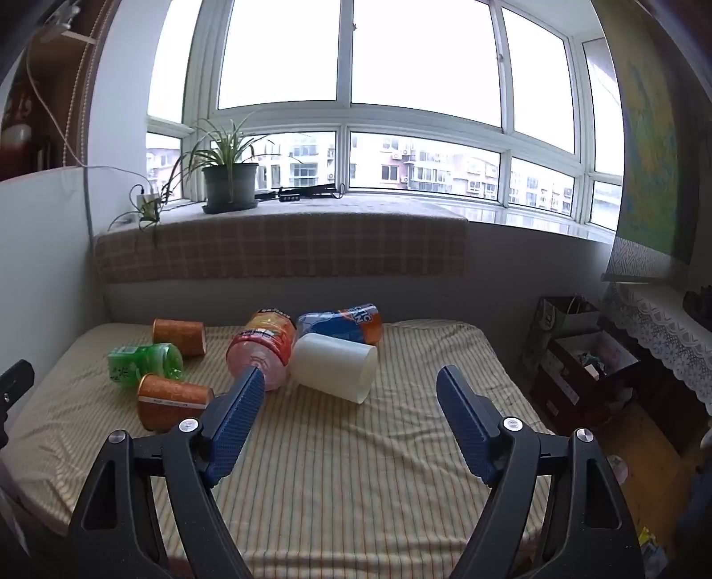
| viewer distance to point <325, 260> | 0.556 metres |
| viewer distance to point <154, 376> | 0.251 metres |
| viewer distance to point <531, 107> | 1.054 metres |
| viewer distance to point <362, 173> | 1.224 metres |
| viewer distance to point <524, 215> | 1.145 metres |
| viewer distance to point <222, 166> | 0.541 metres |
